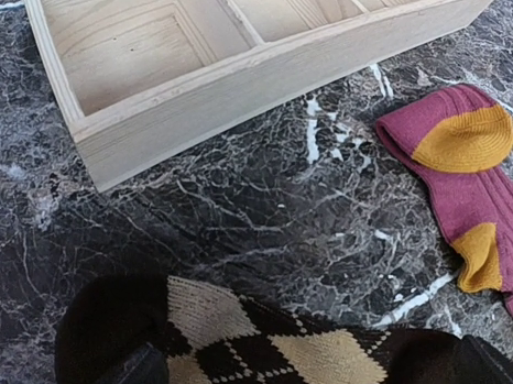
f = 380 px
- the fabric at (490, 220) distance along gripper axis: 11.7 centimetres
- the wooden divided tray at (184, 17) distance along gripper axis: 13.8 centimetres
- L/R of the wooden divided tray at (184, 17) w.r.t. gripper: left
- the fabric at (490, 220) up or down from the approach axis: down
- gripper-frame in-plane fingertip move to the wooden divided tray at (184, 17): left by 6.5 centimetres, up by 8.2 centimetres
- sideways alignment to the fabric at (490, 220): right by 11.2 centimetres
